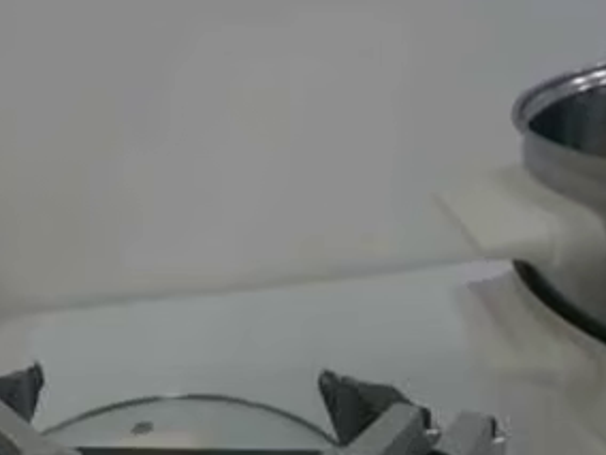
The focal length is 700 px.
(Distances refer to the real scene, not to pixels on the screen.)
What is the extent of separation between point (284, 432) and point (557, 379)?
0.732 feet

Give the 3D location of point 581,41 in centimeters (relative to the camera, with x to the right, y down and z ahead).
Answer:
(23.0, -15.8, 65.0)

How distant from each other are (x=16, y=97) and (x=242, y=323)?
11.89 inches

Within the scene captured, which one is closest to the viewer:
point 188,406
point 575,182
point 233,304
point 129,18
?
point 575,182

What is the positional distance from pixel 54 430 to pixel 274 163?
31.2cm

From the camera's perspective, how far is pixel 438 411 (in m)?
0.510

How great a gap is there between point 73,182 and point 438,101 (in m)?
0.348

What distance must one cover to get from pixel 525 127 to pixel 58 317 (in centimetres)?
50.2

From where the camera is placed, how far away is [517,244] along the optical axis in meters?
0.295

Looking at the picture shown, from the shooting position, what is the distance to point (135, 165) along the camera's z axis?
0.661 meters

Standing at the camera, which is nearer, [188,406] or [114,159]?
[188,406]

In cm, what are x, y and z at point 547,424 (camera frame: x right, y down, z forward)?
(12.0, 9.9, 39.0)

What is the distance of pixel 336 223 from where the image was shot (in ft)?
2.282

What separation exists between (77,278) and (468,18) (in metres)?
0.440

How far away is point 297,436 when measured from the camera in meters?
0.489

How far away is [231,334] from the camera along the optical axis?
625 millimetres

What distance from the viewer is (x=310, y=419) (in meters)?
0.509

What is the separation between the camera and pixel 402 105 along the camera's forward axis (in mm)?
659

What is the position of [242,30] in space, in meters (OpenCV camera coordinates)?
(-0.056, -0.175, 0.625)

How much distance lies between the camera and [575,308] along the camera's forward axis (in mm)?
324

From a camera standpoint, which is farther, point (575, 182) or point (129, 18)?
point (129, 18)

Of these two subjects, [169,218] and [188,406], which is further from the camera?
[169,218]

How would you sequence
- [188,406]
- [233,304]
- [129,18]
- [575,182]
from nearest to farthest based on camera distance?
1. [575,182]
2. [188,406]
3. [129,18]
4. [233,304]
